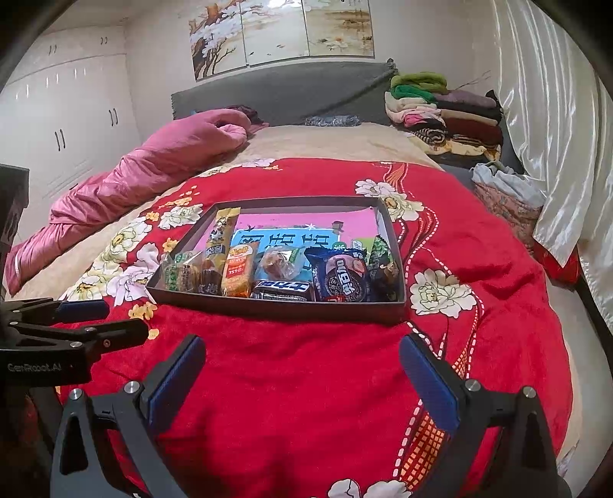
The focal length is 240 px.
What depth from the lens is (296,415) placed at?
0.163 m

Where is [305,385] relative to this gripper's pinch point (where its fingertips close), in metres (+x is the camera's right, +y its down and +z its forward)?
(0.000, 0.063, 0.053)

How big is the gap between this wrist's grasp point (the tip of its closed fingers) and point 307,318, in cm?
9.4

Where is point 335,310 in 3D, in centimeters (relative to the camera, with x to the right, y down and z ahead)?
(2.8, 3.8, 21.0)

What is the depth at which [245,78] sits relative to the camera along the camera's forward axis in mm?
1607

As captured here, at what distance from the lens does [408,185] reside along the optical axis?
0.492 meters

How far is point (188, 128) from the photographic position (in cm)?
69.5

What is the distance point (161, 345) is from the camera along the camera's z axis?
216 millimetres

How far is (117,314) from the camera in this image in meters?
0.236

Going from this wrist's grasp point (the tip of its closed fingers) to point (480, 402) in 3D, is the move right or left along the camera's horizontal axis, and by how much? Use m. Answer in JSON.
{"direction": "right", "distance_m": 0.057}

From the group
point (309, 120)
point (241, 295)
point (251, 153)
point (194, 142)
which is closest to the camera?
point (241, 295)

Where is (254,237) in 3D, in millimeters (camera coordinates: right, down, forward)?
(-76, -47, 356)

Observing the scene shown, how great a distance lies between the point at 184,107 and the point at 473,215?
2.589 metres

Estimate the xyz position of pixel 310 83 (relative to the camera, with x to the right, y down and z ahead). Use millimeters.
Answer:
(54, -1600, 1574)

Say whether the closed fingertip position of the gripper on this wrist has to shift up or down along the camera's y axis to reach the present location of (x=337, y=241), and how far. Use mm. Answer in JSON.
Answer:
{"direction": "up", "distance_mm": 74}

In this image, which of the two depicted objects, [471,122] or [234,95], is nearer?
[471,122]

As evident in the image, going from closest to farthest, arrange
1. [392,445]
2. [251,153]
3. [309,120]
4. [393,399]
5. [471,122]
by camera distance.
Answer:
[392,445]
[393,399]
[251,153]
[471,122]
[309,120]

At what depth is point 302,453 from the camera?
13.7 cm

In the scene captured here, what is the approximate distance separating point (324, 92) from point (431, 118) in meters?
0.936

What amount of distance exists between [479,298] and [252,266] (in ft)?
0.885

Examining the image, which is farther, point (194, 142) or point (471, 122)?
point (471, 122)

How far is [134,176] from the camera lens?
605 mm

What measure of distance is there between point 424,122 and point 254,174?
135.3 centimetres

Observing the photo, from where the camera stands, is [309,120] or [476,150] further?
[309,120]

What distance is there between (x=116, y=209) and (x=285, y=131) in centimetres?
120.8

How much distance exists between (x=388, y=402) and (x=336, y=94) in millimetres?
2146

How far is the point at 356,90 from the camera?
1543 millimetres
